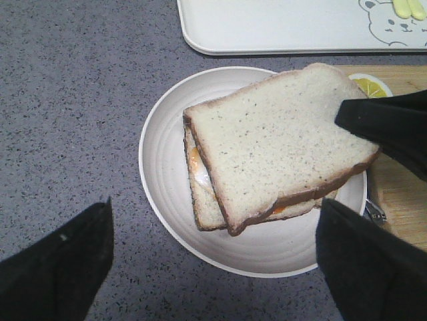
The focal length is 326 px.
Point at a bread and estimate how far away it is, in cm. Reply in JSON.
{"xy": [280, 141], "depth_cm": 24.2}
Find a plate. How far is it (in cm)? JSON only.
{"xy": [168, 174], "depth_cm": 28.7}
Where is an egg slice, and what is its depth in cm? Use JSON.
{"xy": [198, 170], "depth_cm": 27.1}
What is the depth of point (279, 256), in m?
0.262
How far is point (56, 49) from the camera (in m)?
0.340
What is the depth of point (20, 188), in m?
0.265
